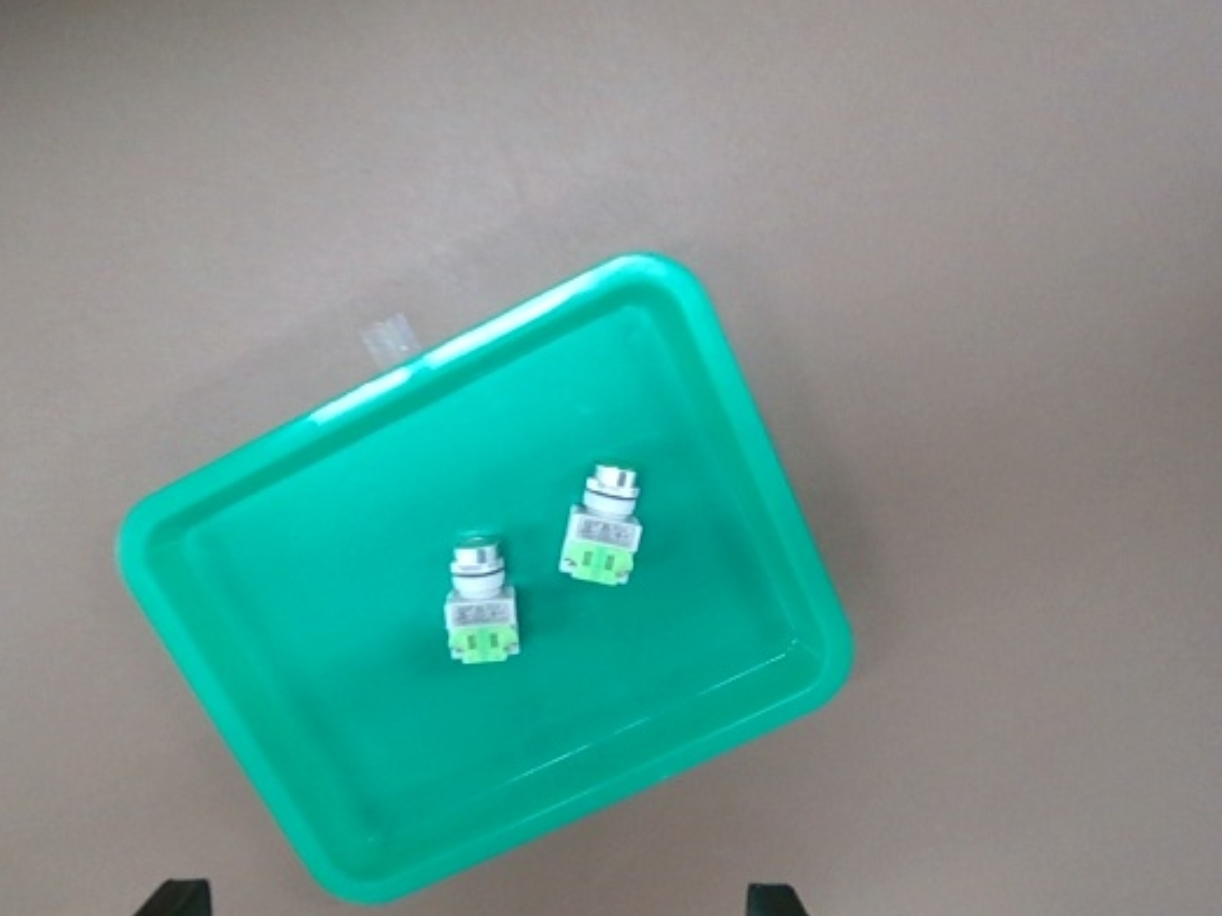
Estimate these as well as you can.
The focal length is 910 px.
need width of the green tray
33.1 centimetres.
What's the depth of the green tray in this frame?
51.9 centimetres.
